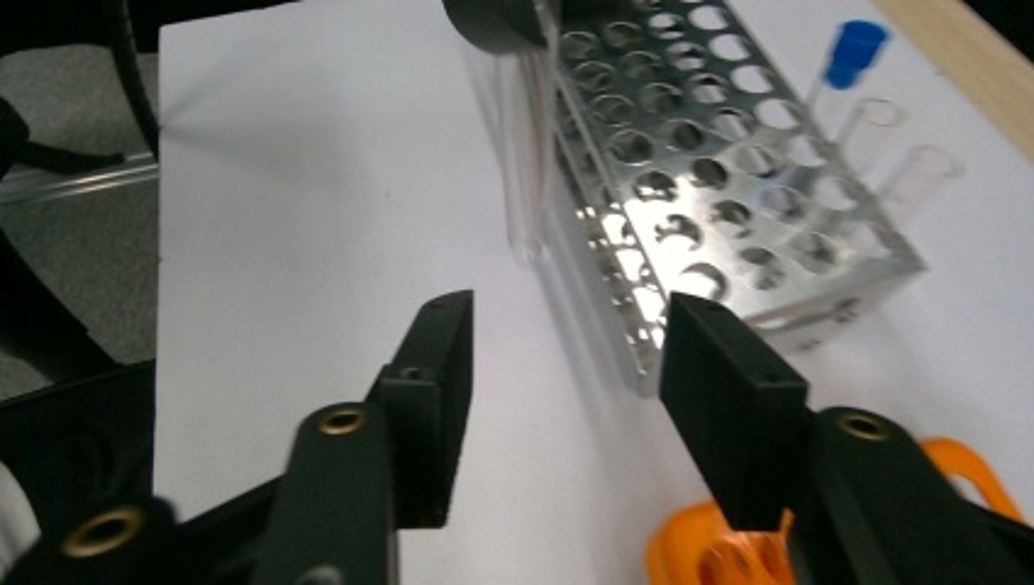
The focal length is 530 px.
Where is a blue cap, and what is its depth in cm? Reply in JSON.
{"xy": [864, 35], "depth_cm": 18.6}
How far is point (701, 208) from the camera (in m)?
0.211
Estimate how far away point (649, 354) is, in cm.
23.3
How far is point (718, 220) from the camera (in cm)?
21.2
